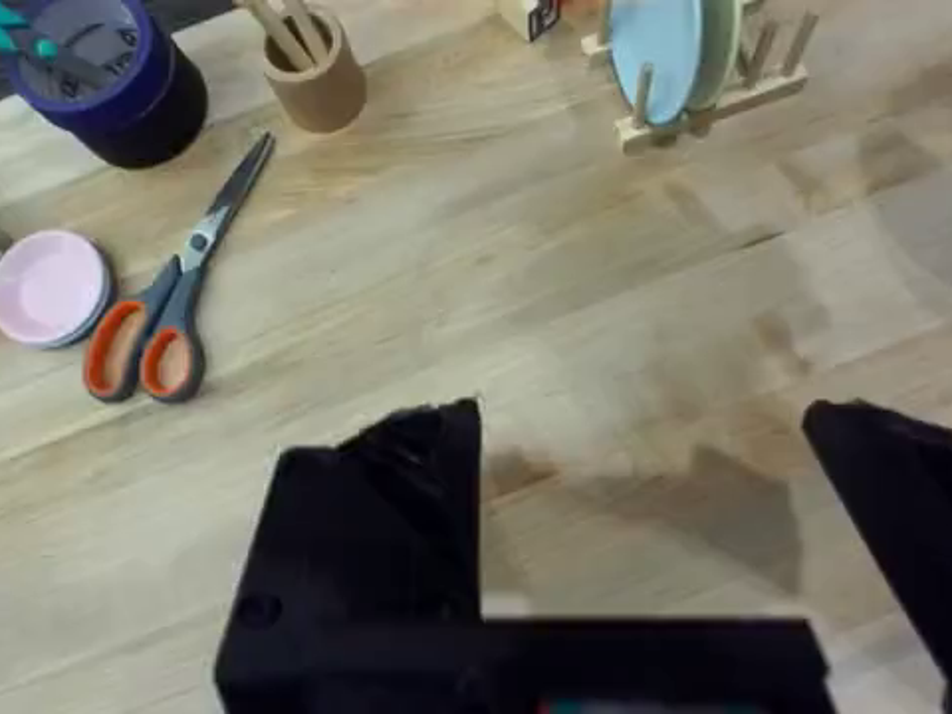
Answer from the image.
What's the distance from my viewpoint to the pink round dish seen at (46, 286), in cm? A rough figure will do. Just the number. -> 49
Ignore everything else; how wide is the pink round dish seen at (46, 286), in cm? A rough figure will do. Just the number. -> 8
I want to know how far the wooden cup seen at (320, 92) is from the camera. Report lengths in cm. A rough figure will do. Just the number. -> 47
